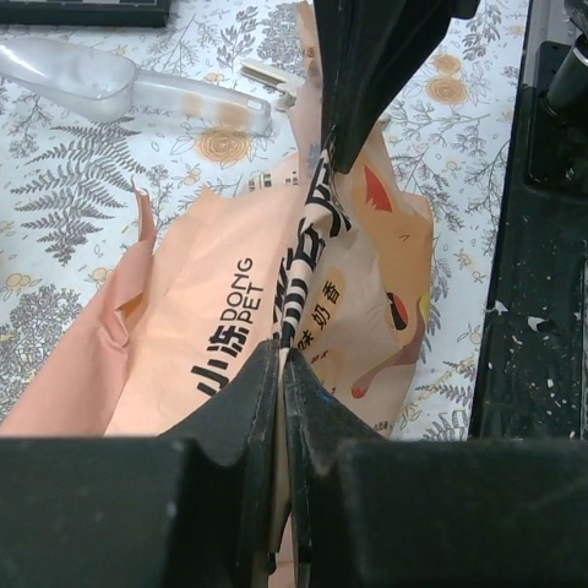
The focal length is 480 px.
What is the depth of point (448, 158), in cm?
41.0
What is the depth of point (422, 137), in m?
0.421
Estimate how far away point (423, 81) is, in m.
0.458
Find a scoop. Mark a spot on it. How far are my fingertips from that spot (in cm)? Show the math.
Where the fingertips would meet: at (281, 356), depth: about 14.9 cm
Scoop: at (97, 85), depth: about 39.4 cm
Forward = object depth - fingertip depth = 39.4 - 14.9 = 24.5 cm
Right of the fingertips: about -15.4 cm
Down from the fingertips: about -19.4 cm
Straight-line distance = sqrt(forward^2 + right^2 + down^2) = sqrt(24.5^2 + (-15.4)^2 + (-19.4)^2) = 34.8 cm
